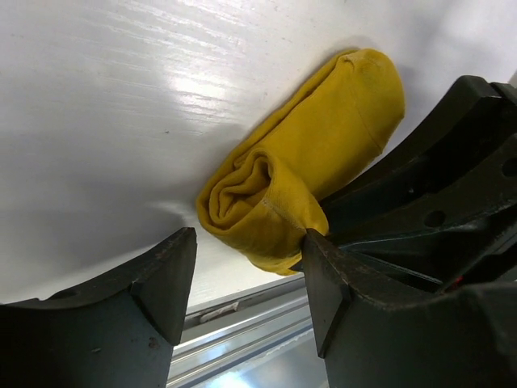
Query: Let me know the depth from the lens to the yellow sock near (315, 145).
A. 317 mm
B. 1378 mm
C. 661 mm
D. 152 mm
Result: D. 152 mm
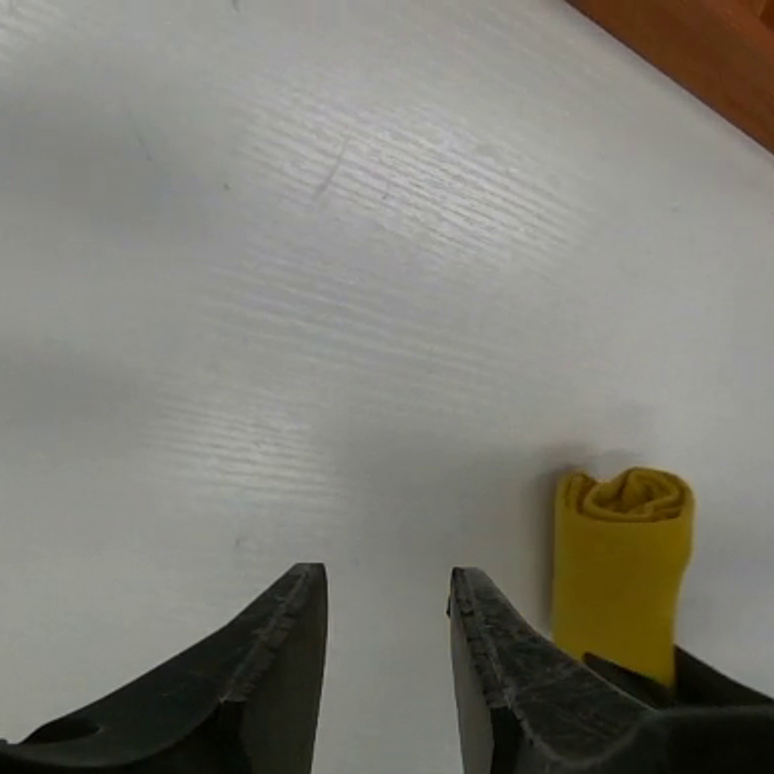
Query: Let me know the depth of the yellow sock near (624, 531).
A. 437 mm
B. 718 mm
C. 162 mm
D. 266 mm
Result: D. 266 mm
